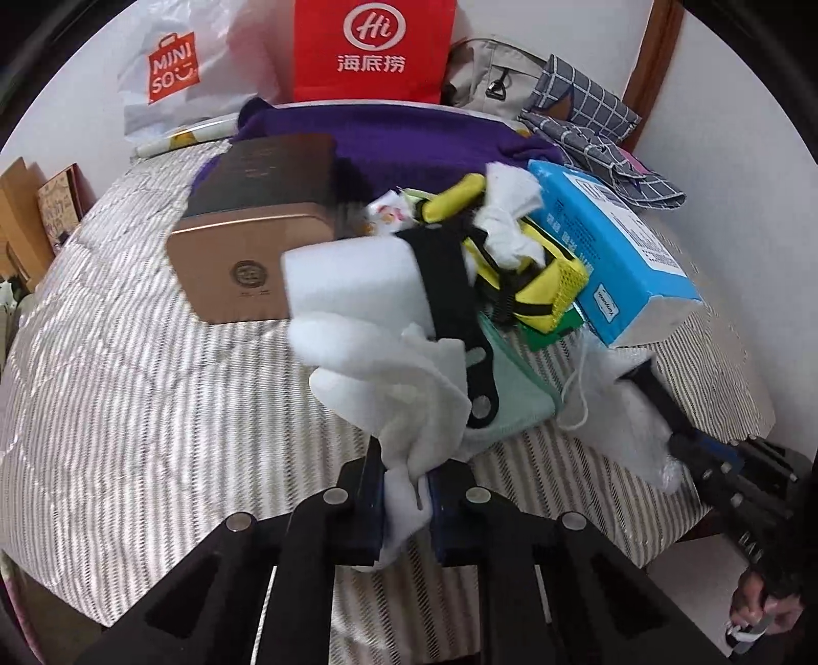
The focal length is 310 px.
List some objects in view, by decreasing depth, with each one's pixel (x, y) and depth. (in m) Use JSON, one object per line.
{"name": "purple cloth", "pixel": [381, 148], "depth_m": 0.290}
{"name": "white plastic bag", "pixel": [611, 416], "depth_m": 0.156}
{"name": "black strap", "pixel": [502, 312], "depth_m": 0.154}
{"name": "yellow mesh pouch", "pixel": [535, 295], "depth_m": 0.149}
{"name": "light green pouch", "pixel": [526, 400], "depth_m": 0.142}
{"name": "blue box", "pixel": [636, 293], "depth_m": 0.141}
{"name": "black strap", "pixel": [437, 249], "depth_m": 0.119}
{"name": "brown box", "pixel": [265, 198], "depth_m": 0.116}

